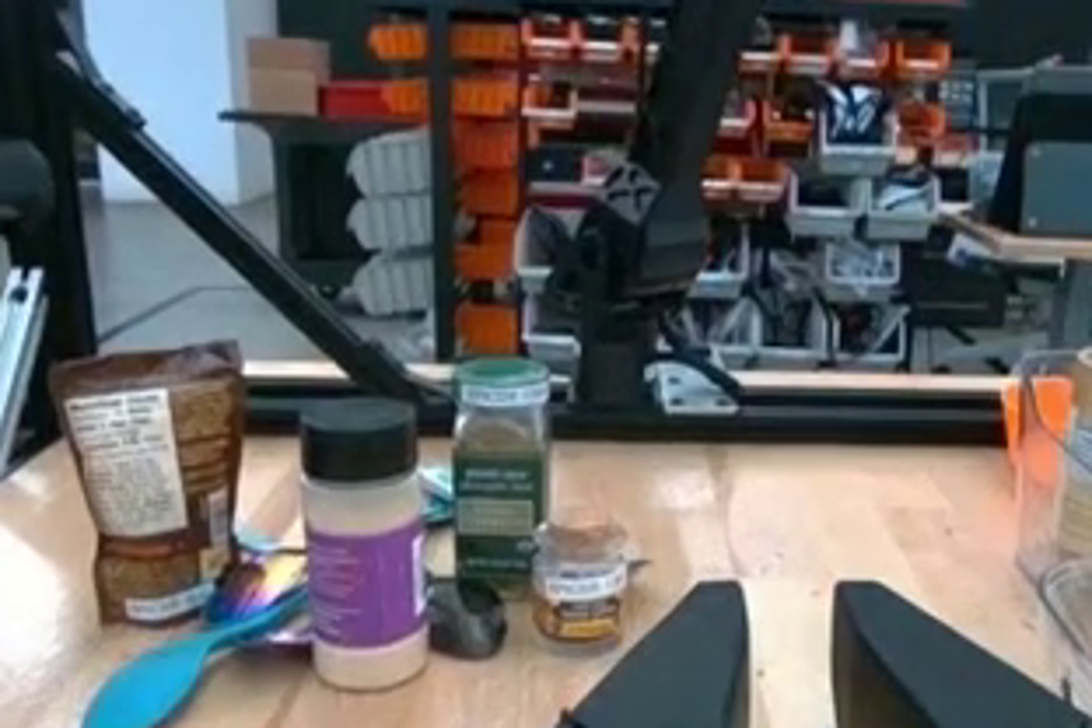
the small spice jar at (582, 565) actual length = 5.7 cm
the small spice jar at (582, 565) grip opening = 4.0 cm
